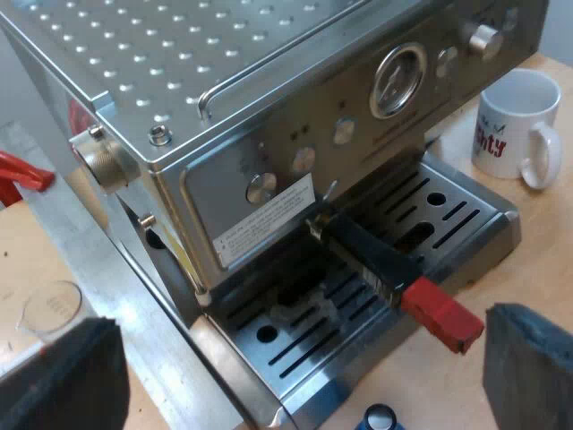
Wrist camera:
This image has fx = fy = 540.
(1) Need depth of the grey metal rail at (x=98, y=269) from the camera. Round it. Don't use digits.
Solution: fifty-six centimetres
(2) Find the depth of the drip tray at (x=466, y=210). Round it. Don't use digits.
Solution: fifty-four centimetres
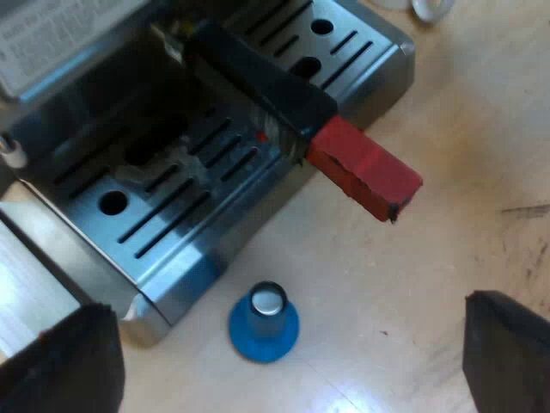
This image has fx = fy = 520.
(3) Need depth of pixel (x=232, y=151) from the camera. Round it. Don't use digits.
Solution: thirty-seven centimetres
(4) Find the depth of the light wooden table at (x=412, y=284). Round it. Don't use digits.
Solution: forty centimetres
